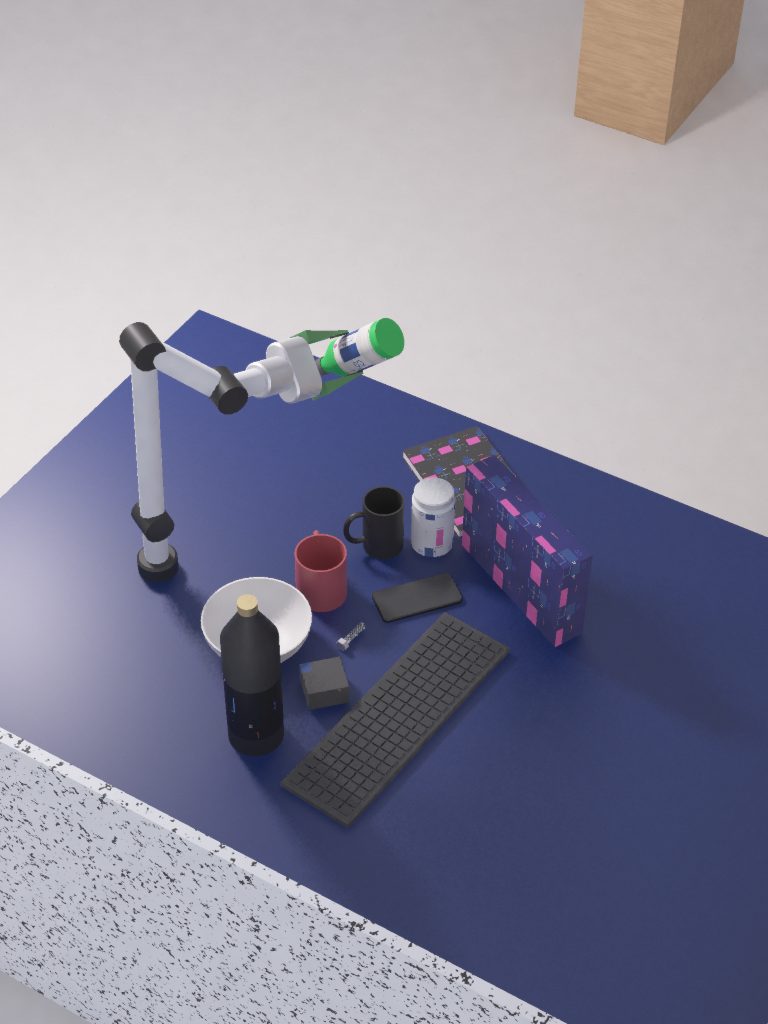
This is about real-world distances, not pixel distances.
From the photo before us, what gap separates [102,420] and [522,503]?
86.4cm

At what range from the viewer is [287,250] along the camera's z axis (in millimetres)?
4746

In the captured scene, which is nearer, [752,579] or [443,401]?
[752,579]

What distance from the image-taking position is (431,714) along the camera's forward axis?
2881mm

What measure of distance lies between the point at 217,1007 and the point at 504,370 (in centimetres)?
199.3

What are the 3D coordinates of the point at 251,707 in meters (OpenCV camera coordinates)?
(-0.200, 0.295, 2.755)

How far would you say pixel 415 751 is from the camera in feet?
9.308

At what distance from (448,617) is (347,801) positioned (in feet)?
1.325

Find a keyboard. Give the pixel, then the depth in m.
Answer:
[394,719], 2.874 m

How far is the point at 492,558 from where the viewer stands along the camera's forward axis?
3.076 metres

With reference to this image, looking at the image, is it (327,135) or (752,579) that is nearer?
(752,579)

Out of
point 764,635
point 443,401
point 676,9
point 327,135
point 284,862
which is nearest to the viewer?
point 284,862

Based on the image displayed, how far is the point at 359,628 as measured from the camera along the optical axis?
3.009 metres

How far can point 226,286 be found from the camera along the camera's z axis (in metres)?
4.640

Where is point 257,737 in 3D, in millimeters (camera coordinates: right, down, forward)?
(-194, 346, 2808)

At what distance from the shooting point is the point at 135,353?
2.741 m

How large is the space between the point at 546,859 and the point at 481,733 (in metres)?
0.250

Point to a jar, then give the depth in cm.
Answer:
(433,517), 306.4 cm

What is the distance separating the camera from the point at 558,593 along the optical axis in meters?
2.915
